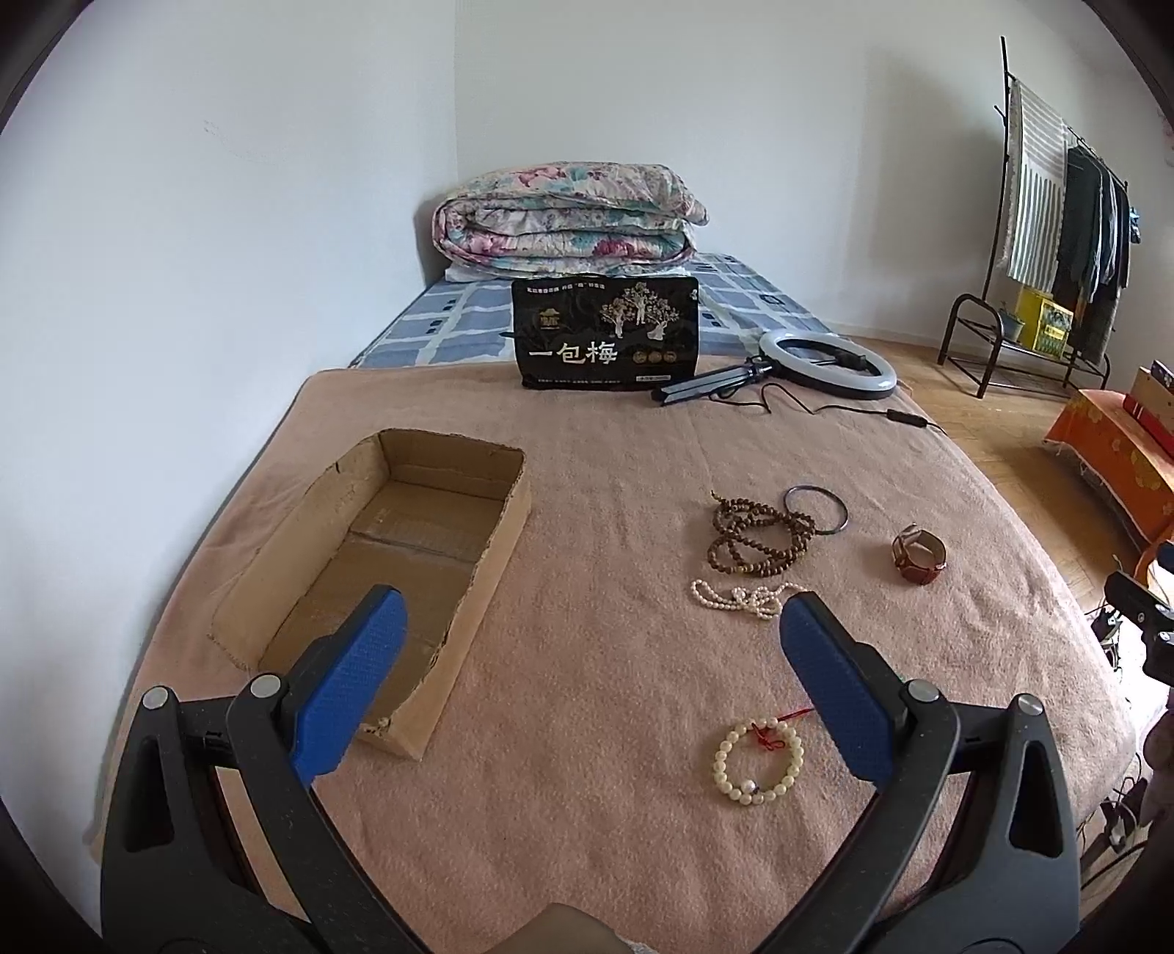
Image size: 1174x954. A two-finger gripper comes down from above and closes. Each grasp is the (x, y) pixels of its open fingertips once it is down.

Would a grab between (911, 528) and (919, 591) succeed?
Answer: Yes

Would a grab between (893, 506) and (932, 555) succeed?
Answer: No

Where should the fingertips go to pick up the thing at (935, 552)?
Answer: [[886, 535], [947, 580]]

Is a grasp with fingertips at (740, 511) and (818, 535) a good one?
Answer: Yes

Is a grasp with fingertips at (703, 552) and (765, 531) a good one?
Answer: Yes

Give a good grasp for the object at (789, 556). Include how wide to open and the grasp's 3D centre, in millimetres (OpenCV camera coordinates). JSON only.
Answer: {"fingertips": [[752, 506], [802, 567]], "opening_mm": 83, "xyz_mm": [168, 65, 379]}

